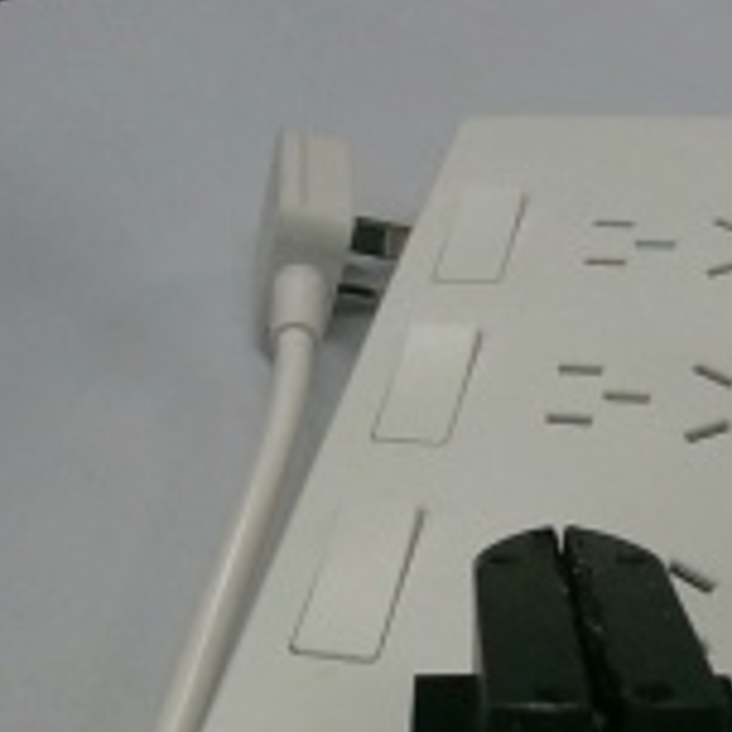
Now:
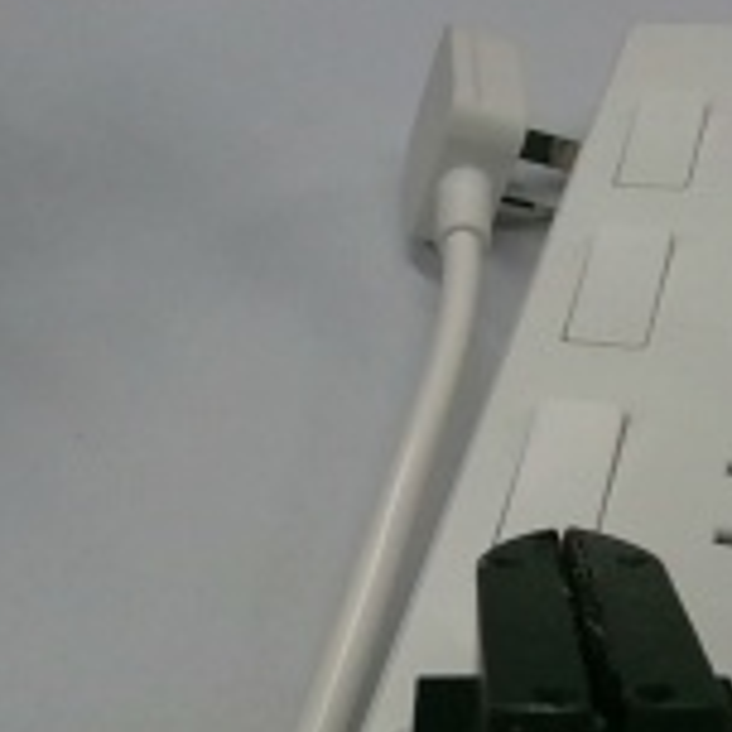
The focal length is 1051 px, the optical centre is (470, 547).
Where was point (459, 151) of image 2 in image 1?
[290, 251]
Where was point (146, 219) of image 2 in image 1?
[12, 312]
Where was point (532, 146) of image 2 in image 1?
[361, 241]
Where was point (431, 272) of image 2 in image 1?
[272, 363]
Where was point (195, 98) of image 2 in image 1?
[65, 188]
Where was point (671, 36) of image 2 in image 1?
[499, 128]
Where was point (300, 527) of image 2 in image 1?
[140, 619]
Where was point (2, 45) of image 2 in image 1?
out of view
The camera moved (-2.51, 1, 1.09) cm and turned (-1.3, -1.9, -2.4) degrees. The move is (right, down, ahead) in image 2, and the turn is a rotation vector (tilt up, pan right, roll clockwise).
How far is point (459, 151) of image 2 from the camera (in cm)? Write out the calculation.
Same point in image 1: (290, 251)
Lens distortion: small
With the camera's turn undone = (290, 251) rotated by (1.3, 1.9, 2.4) degrees = (338, 220)
Disparity in x = 338 - 459 = -121 px
Pixels from centre = 338 - 470 = -132 px
Depth = (focal length * move right - pixels from centre * move ahead) / disparity = (1051 * (-2.51) - (-132) * 1.09) / (-121) = (-2638.01 - (-143.88)) / (-121) = -2494.13 / (-121) = 20.6 cm
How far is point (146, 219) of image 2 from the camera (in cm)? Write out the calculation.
Same point in image 1: (12, 312)
Lens distortion: small
With the camera's turn undone = (12, 312) rotated by (1.3, 1.9, 2.4) degrees = (61, 272)
Disparity in x = 61 - 146 = -85 px
Pixels from centre = 61 - 470 = -409 px
Depth = (focal length * move right - pixels from centre * move ahead) / disparity = (1051 * (-2.51) - (-409) * 1.09) / (-85) = (-2638.01 - (-445.81)) / (-85) = -2192.2 / (-85) = 25.8 cm
